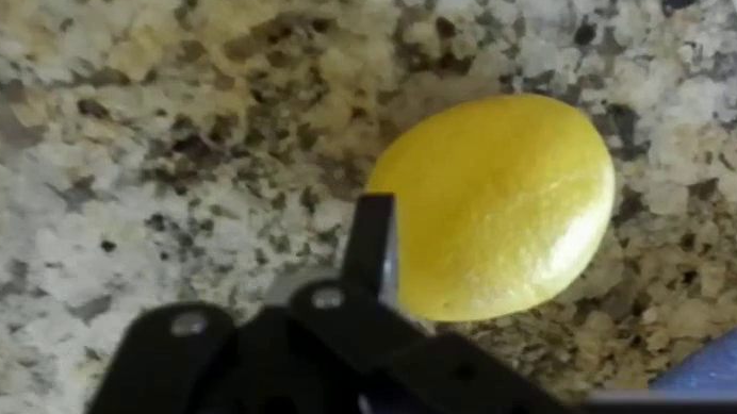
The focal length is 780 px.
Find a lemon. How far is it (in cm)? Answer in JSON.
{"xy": [496, 172], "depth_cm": 18.5}
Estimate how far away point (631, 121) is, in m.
0.237
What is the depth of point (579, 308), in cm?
26.9
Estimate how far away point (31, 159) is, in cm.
21.2
